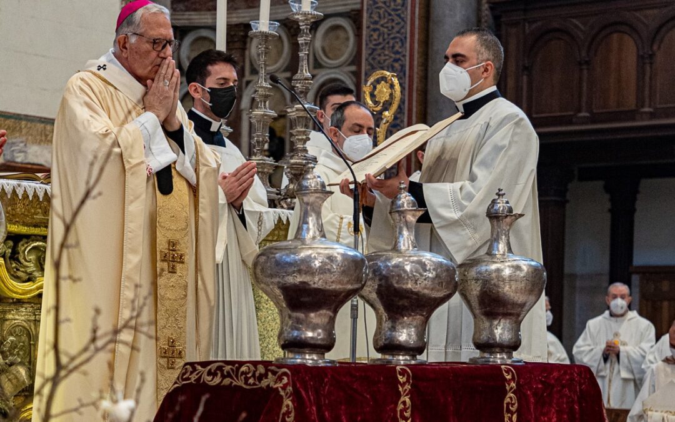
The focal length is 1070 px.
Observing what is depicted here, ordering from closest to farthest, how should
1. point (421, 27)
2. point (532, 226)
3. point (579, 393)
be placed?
point (579, 393), point (532, 226), point (421, 27)

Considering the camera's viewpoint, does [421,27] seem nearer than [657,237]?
Yes

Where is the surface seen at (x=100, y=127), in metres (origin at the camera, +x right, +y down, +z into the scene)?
(-0.83, -0.29, 3.73)

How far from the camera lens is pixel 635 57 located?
35.8ft

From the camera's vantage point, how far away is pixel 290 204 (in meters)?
5.86

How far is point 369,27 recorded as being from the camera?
35.6 feet

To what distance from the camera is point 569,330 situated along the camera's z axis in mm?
13562

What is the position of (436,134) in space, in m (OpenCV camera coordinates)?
(0.37, -0.29, 3.99)

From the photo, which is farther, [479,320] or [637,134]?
[637,134]

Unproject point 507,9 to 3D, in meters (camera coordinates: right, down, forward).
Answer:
(1.81, -2.14, 11.36)

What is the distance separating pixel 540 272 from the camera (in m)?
3.35

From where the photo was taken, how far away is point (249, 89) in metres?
12.6

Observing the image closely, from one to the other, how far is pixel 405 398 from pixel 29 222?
95.4 inches

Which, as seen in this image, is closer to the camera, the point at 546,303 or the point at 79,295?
the point at 79,295

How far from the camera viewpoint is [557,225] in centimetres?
1197

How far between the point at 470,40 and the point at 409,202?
1.45 meters

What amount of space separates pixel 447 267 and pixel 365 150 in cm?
192

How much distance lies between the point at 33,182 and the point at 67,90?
2.70ft

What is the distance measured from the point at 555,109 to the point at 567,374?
8401 mm

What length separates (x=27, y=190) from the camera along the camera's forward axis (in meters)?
4.50

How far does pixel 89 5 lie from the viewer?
593cm

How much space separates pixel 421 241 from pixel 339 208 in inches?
60.3

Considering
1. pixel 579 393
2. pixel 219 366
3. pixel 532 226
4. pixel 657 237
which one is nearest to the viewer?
pixel 219 366
